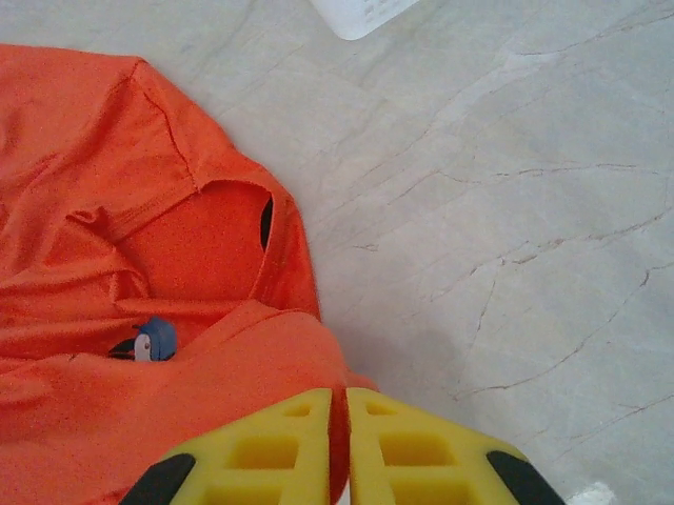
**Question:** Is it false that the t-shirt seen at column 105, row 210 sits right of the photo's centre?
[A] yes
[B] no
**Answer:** A

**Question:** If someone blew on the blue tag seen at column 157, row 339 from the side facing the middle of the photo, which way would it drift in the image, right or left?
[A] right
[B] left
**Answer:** B

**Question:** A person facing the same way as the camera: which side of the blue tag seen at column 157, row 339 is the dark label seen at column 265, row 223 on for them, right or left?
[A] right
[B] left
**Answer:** A

